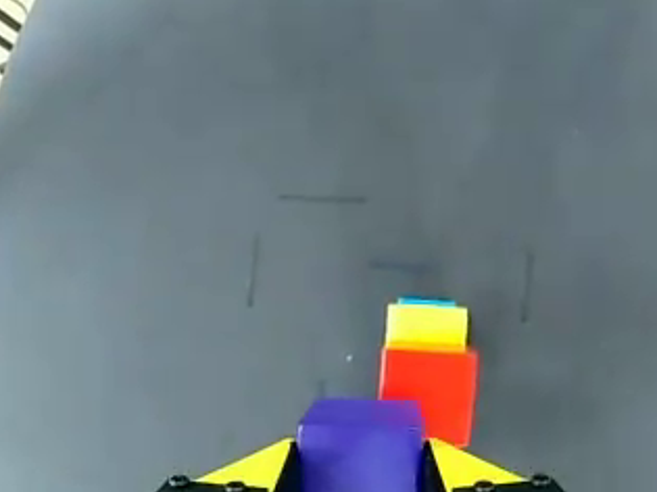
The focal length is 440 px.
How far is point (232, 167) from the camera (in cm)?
26.5
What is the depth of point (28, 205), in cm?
28.0
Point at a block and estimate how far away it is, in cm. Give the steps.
Position in the image: (434, 378)
Edges: (380, 390), (474, 399)
Apparent size = sqrt((474 - 380)^2 + (399 - 390)^2) = 94 px
Real size ≈ 2.9 cm
Depth = focal length * real size / apparent size = 440 * 2.9 / 94 = 13.6 cm
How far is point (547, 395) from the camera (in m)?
0.244
